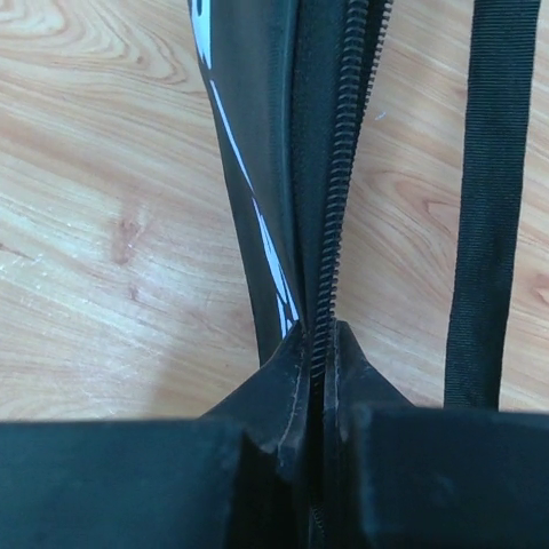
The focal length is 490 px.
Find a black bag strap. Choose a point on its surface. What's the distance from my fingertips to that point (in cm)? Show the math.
Where the fingertips would meet: pixel (297, 331), depth ≈ 14.9 cm
Black bag strap: pixel (506, 29), depth ≈ 28.7 cm
Forward = object depth − fingertip depth = 28.7 − 14.9 = 13.8 cm
Right of the fingertips ≈ 11.7 cm
Down from the fingertips ≈ -16.1 cm
Distance = √(forward² + right² + down²) = √(13.8² + 11.7² + (-16.1)²) = 24.2 cm
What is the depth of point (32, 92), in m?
0.27
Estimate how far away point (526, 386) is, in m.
0.29
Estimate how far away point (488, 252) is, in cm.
28.9
